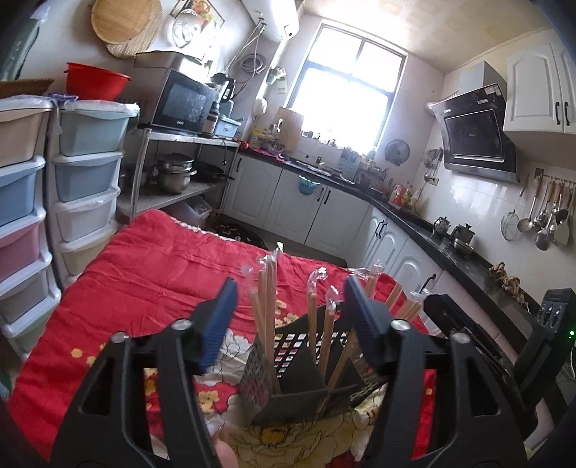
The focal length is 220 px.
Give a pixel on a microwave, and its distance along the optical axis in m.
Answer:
(184, 103), 0.826 m

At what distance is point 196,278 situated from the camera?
39.9 centimetres

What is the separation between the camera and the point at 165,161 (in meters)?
1.064

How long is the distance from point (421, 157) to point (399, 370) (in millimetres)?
2685

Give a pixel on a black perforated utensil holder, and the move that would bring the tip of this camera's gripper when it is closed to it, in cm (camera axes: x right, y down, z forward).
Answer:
[299,378], offset (1.4, 13.4, 8.1)

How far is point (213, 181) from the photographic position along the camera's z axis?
1.700m

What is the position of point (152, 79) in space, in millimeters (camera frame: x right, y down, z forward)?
(-568, -636, 646)

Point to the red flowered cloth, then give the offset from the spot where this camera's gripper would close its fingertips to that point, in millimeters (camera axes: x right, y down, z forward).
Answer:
(151, 274), offset (-250, 47, 220)

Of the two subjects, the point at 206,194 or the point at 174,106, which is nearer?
the point at 174,106

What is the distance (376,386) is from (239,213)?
6.275ft

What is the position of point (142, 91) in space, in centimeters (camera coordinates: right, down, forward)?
(-62.0, -59.0, 65.9)

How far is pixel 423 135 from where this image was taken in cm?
204.8

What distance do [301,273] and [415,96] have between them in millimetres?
2632

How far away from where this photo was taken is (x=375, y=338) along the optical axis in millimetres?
71

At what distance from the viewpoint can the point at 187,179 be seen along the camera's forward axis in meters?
1.181

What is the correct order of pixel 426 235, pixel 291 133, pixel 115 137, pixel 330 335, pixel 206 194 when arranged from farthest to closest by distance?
pixel 291 133
pixel 206 194
pixel 426 235
pixel 115 137
pixel 330 335

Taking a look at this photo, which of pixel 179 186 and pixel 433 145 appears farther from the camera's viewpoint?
pixel 433 145

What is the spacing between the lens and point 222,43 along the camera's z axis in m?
1.269

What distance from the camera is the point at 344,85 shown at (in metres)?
2.112

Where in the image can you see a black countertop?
(450, 248)

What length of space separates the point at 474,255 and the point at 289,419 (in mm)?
1430
